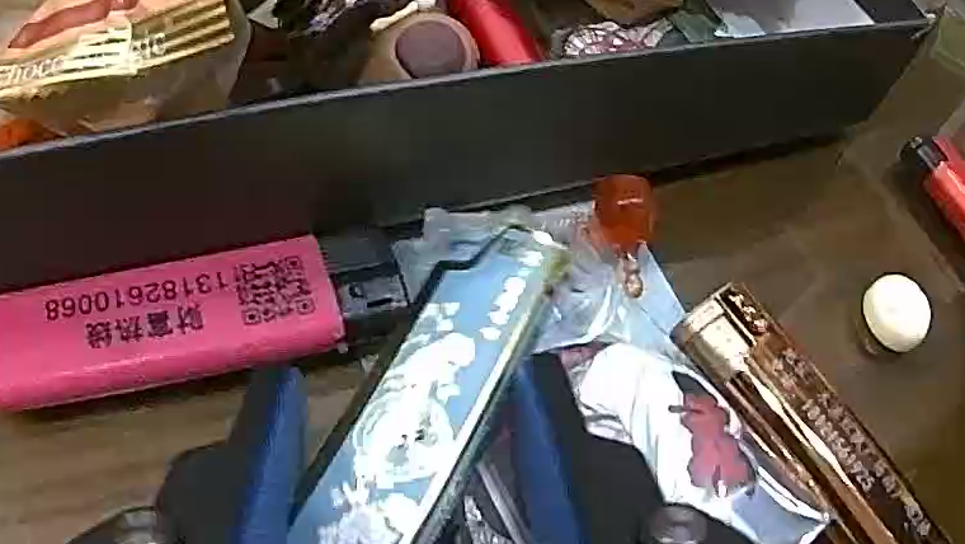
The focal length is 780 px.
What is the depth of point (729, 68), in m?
0.151
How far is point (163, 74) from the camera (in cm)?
11.0
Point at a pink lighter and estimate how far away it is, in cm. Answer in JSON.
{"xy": [164, 326], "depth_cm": 12.9}
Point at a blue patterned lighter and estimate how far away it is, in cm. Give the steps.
Location: (431, 427)
Edges: (373, 390), (479, 447)
Size in pixels = sqrt((479 - 373)^2 + (447 - 390)^2) = 120 px
Actual size ≈ 1.9 cm
Depth = focal length * actual size / size in pixels = 780 * 1.9 / 120 = 12.3 cm
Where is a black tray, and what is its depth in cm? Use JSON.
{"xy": [227, 205], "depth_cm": 13.2}
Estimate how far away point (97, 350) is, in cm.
12.4
